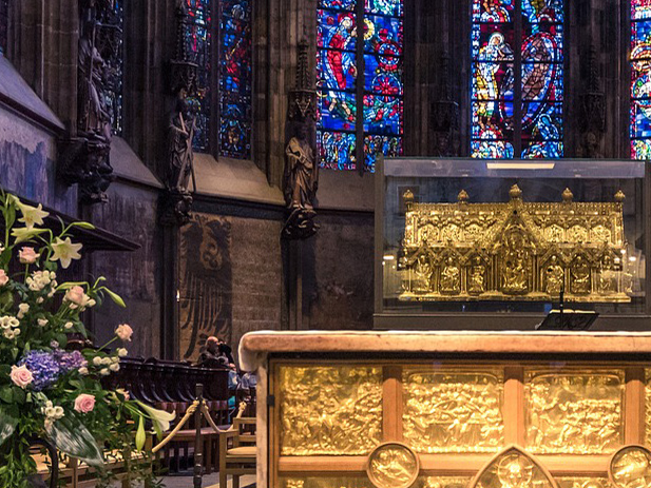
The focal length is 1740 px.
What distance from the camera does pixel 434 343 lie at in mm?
4205

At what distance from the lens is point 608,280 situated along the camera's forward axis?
42.2 feet

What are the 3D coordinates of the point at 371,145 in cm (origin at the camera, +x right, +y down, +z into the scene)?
(66, -138, 2460)

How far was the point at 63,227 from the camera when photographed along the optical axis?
666cm

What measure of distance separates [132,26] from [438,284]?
1034 cm

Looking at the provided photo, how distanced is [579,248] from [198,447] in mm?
3437

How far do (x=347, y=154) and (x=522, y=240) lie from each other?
11813mm

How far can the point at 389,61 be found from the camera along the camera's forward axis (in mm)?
24793

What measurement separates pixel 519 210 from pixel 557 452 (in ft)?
28.7

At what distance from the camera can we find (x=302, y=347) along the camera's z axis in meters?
4.21

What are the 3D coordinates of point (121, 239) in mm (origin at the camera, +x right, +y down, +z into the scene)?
(-2066, -48, 18219)

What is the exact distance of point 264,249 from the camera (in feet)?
77.0

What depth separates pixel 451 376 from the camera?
4.26 metres

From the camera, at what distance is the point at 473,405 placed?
426 cm

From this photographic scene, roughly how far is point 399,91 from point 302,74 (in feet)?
6.16

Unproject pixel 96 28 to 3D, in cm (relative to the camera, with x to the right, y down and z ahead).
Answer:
(-254, -241, 1981)

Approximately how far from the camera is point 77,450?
6030 mm
